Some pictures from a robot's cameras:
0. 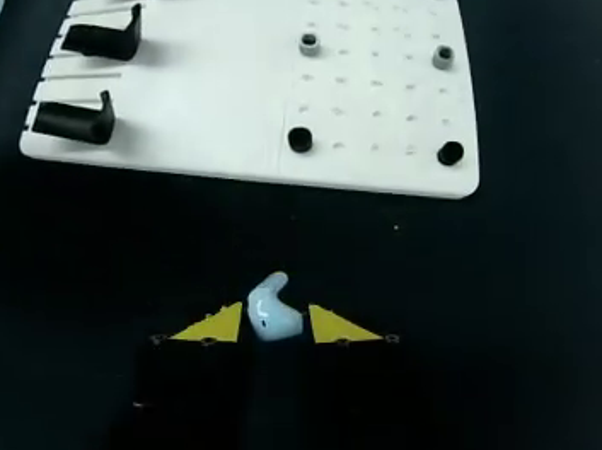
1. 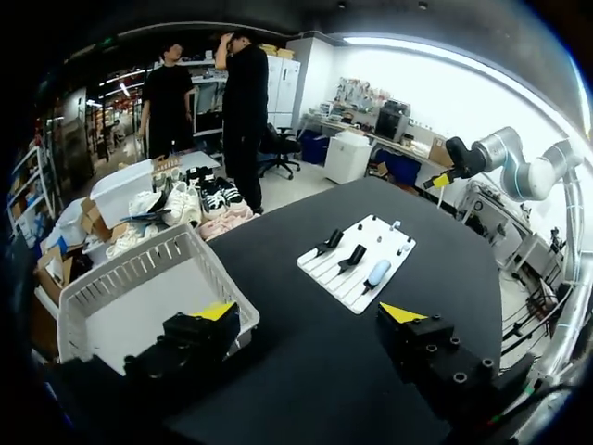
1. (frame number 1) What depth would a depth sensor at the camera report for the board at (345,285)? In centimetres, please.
34.4 cm
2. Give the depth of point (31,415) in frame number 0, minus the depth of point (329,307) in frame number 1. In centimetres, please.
-13.4 cm
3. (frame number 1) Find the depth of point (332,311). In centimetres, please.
30.7 cm
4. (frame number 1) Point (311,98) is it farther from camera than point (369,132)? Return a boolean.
true
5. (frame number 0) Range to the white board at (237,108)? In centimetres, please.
19.0 cm
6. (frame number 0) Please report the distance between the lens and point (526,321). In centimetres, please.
17.6 cm
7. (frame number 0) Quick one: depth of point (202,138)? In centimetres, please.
18.9 cm
